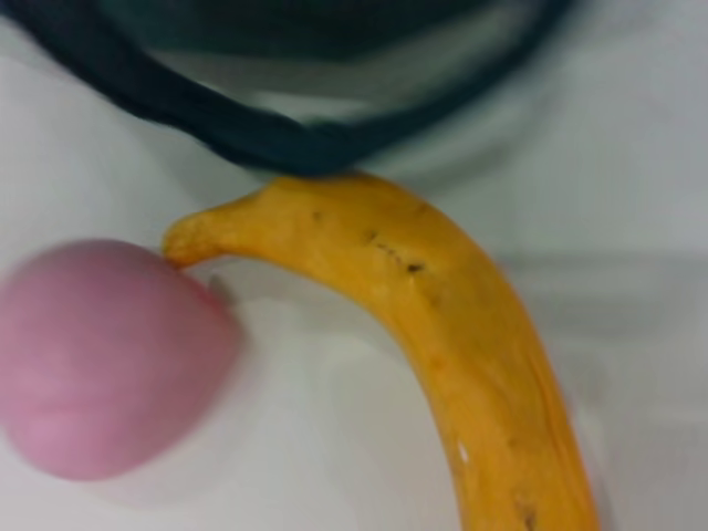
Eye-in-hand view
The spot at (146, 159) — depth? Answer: Looks like 23cm.
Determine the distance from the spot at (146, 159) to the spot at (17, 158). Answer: Best guess: 4cm.
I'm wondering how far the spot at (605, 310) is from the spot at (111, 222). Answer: About 16cm.
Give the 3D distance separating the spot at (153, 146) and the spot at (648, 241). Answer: It's about 17cm.
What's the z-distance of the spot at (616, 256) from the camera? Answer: Maybe 21cm.
